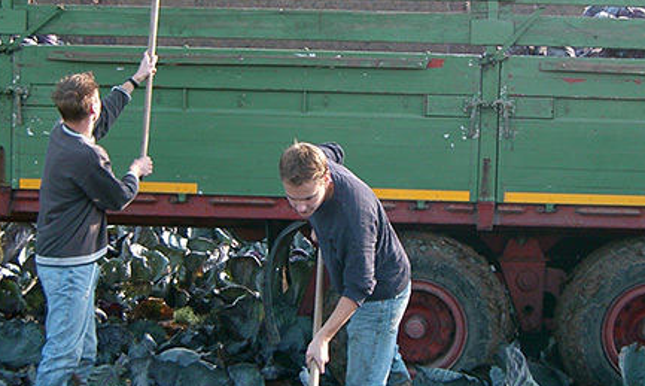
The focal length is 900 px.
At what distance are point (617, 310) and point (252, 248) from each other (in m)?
3.27

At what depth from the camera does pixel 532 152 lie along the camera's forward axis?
207 inches

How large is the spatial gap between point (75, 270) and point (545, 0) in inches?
121

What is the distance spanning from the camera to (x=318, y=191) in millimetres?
3438

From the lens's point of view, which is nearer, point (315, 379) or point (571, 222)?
point (315, 379)

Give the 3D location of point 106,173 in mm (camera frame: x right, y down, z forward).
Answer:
(-987, -88, 4169)

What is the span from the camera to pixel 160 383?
503 cm

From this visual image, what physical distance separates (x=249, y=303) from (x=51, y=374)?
1941 millimetres

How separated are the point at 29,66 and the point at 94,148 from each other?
157 centimetres

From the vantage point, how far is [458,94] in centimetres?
530

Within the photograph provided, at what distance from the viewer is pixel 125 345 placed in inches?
228

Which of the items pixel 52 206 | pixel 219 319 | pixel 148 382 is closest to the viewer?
pixel 52 206

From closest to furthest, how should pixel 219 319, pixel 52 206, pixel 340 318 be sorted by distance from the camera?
pixel 340 318 < pixel 52 206 < pixel 219 319

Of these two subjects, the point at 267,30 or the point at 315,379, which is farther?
the point at 267,30

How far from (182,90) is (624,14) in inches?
109

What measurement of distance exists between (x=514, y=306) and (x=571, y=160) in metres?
1.06

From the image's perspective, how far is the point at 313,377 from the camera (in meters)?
3.61

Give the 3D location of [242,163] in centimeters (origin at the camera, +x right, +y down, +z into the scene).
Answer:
(-48, -18, 540)

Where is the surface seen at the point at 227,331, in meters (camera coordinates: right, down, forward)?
(-0.65, 0.95, 6.16)

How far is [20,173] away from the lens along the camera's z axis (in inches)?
217

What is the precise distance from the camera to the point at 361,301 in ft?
11.9

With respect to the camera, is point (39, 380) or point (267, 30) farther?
point (267, 30)

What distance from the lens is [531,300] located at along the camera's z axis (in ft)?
18.7
